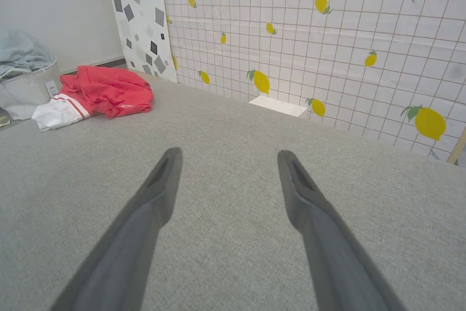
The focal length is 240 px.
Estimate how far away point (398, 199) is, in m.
0.255
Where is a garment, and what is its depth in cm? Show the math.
Location: (109, 91)
Edge pixels: (50, 100), (147, 82)
Span in pixels = √((147 - 50)² + (100 - 82)²) = 99 px
Physical span ≈ 20.4 cm
Distance = focal length × physical span / span in pixels = 240 × 20.4 / 99 = 49.5 cm
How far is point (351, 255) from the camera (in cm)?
6.1
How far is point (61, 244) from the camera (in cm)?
23.2
